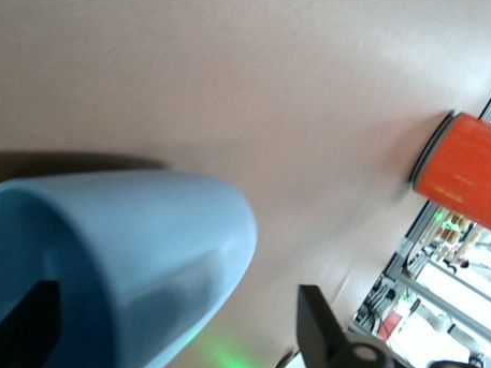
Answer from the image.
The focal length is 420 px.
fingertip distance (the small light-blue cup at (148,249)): 0.050 m
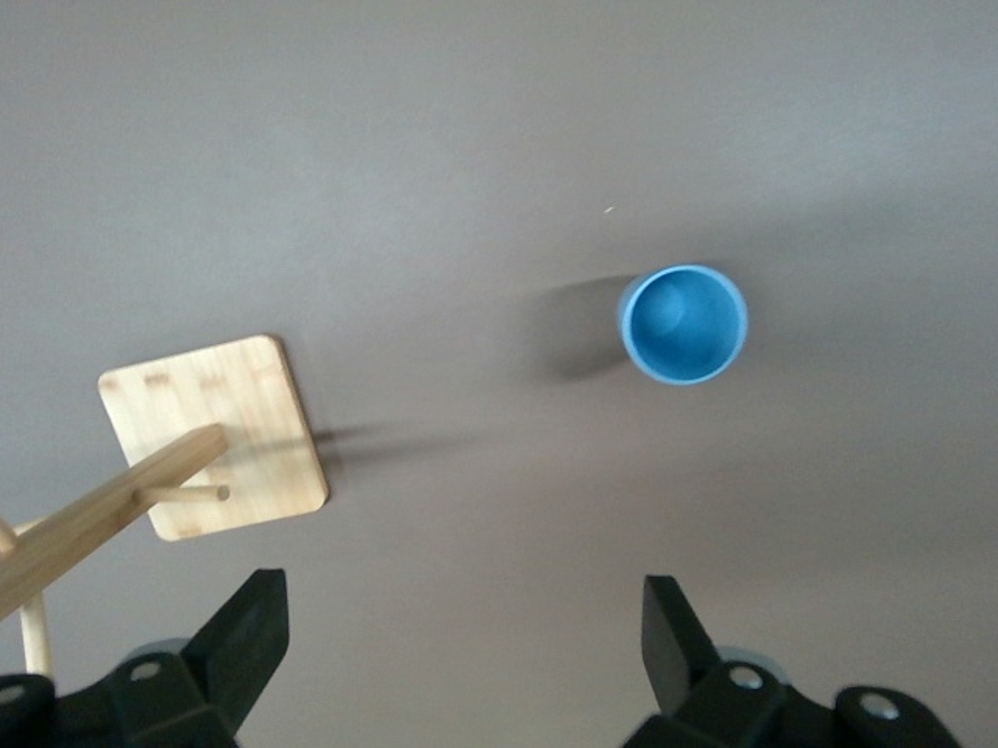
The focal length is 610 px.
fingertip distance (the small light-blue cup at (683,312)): 0.378 m
